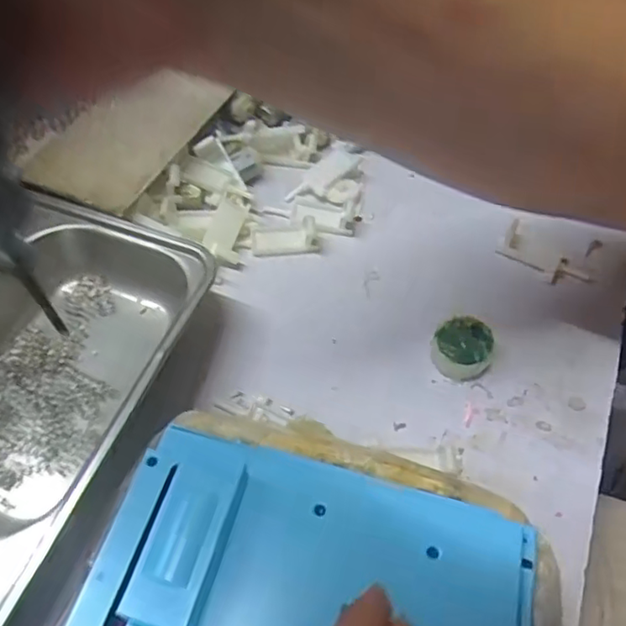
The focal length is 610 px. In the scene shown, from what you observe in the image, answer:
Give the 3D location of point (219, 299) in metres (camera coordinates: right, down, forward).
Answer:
(-0.055, -0.008, 0.361)

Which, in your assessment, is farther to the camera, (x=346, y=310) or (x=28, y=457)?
(x=346, y=310)

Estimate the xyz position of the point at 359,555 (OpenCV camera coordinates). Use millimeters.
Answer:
(17, 90, 224)

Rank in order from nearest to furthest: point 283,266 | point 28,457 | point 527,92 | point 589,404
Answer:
point 527,92 → point 28,457 → point 589,404 → point 283,266

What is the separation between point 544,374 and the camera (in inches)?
13.46

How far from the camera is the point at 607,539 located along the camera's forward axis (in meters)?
0.353

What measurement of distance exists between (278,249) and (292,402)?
0.104m

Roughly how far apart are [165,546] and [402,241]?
0.249m

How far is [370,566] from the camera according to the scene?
0.223 meters

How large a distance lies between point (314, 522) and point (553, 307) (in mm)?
219

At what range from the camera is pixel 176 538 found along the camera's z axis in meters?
0.212

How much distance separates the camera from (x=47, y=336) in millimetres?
327

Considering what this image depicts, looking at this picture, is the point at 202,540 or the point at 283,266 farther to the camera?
the point at 283,266

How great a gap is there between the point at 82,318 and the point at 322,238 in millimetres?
150

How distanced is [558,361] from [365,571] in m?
0.187

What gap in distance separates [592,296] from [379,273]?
13.2 centimetres

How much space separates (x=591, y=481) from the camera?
308mm

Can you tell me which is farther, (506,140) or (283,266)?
(283,266)

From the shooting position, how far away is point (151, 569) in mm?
206

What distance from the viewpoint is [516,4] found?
0.186m

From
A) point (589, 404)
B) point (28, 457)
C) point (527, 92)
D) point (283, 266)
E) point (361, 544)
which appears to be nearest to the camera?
point (527, 92)

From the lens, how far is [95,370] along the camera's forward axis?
0.323m

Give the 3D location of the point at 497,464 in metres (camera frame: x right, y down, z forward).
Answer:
(0.094, 0.077, 0.309)
